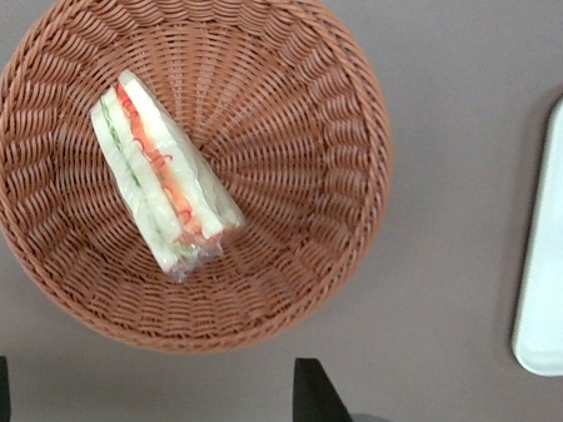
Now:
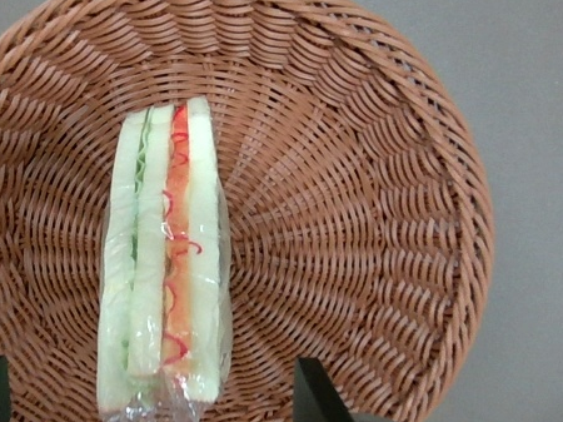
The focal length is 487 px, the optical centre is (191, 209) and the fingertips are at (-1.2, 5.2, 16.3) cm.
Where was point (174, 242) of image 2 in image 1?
[155, 162]
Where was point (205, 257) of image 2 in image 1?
[176, 158]
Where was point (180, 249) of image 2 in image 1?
[160, 163]
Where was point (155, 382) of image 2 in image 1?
[184, 238]
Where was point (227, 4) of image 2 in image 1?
[99, 7]
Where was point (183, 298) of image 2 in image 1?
[175, 187]
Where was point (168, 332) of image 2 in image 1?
[178, 210]
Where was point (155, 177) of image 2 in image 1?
[125, 134]
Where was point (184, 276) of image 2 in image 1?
[169, 175]
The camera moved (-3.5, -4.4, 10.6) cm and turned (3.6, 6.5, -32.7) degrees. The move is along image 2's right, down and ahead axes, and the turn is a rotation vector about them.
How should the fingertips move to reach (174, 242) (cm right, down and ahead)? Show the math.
In image 1: (155, 162)
Lens distortion: small
With the camera's turn undone = (155, 162) rotated by (-3.6, -6.5, 32.7) degrees = (125, 163)
Disparity in y = 163 - 242 = -79 px
Pixels from centre = 163 - 209 = -46 px
Depth = (focal length * move down - pixels from centre * move ahead) / disparity = (487 * (-4.4) - (-46) * 10.6) / (-79) = (-2142.8 - (-487.6)) / (-79) = -1655.2 / (-79) = 21.0 cm
Right of the camera = (x - centre x) * depth / focal length = (174 - 191) * 21.0 / 487 = -0.7 cm
Down from the camera = (y - centre y) * depth / focal length = (242 - 209) * 21.0 / 487 = 1.4 cm
From the fingertips = (right, down, depth) - fingertips = (-0.7, 1.4, 21.0) - (-1.2, 5.2, 16.3) = (0.5, -3.8, 4.7) cm
Between the fingers? no
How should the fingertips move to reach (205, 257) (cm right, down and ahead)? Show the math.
In image 1: (176, 158)
Lens distortion: small
With the camera's turn undone = (176, 158) rotated by (-3.6, -6.5, 32.7) degrees = (145, 172)
Disparity in y = 172 - 257 = -85 px
Pixels from centre = 172 - 209 = -37 px
Depth = (focal length * move down - pixels from centre * move ahead) / disparity = (487 * (-4.4) - (-37) * 10.6) / (-85) = (-2142.8 - (-392.2)) / (-85) = -1750.6 / (-85) = 20.6 cm
Right of the camera = (x - centre x) * depth / focal length = (205 - 191) * 20.6 / 487 = 0.6 cm
Down from the camera = (y - centre y) * depth / focal length = (257 - 209) * 20.6 / 487 = 2.0 cm
From the fingertips = (right, down, depth) - fingertips = (0.6, 2.0, 20.6) - (-1.2, 5.2, 16.3) = (1.8, -3.2, 4.3) cm
Between the fingers? no
